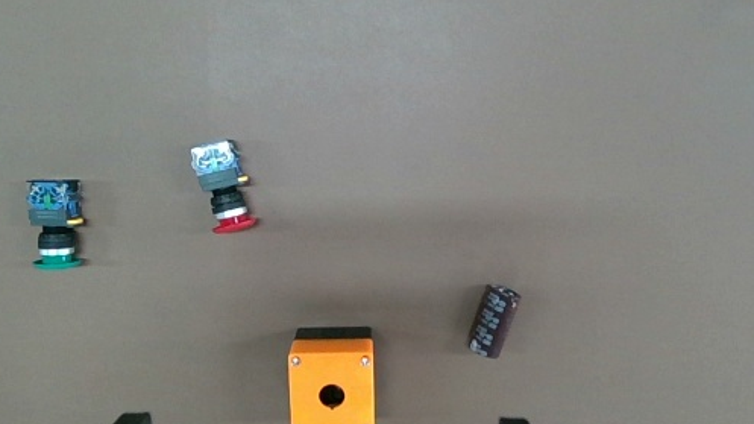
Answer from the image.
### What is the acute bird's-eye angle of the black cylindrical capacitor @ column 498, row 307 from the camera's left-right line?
72 deg

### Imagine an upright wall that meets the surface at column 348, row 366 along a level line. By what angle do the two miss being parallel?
83 deg

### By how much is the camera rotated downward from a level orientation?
80 deg

